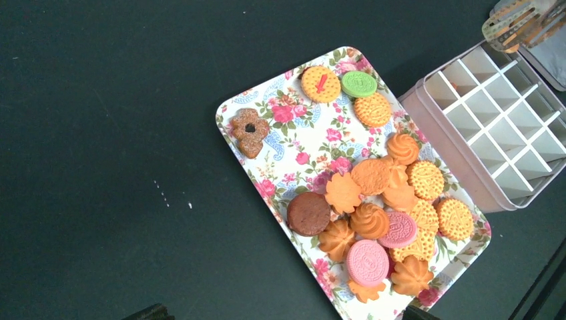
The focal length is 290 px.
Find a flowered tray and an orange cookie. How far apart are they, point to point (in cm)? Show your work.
Flowered tray: at (319, 141), depth: about 33.4 cm
Orange cookie: at (372, 107), depth: about 35.6 cm
Gap across the image: about 8.0 cm
Depth gap = 35.6 - 33.4 = 2.2 cm
Total distance = sqrt(gap across the image^2 + depth gap^2) = sqrt(8.0^2 + 2.2^2) = 8.3 cm
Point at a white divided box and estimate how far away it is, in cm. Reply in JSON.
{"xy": [502, 108], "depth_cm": 37.0}
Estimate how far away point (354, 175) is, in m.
0.321
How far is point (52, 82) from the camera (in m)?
0.287
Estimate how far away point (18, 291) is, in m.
0.233
